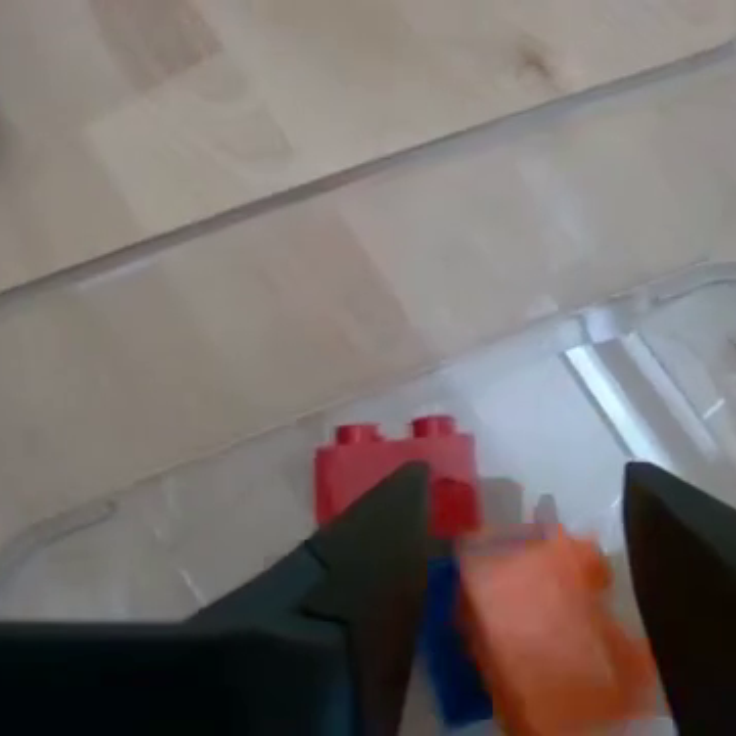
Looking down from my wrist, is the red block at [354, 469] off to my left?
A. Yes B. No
A.
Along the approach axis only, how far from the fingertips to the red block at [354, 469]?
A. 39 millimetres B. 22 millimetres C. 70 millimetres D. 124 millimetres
B.
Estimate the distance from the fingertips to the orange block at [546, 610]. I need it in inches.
0.9 inches
